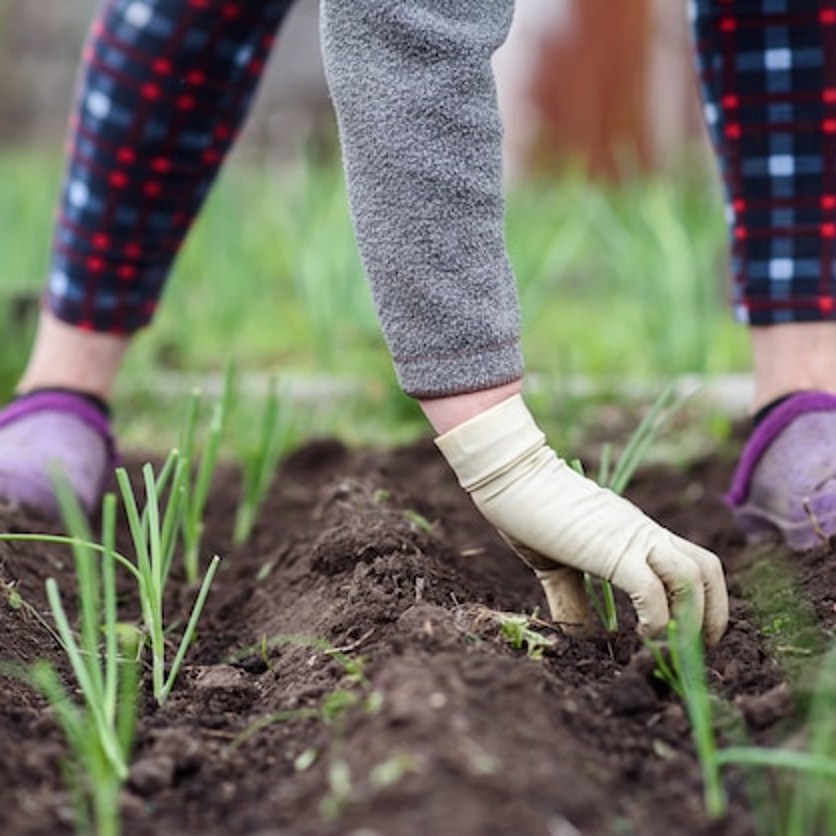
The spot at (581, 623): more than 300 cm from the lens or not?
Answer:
no
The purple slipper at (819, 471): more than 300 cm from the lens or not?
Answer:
no
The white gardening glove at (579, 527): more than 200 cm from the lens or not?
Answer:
no
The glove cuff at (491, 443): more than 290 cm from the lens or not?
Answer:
no
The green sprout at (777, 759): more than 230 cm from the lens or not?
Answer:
no
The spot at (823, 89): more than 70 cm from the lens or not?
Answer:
yes
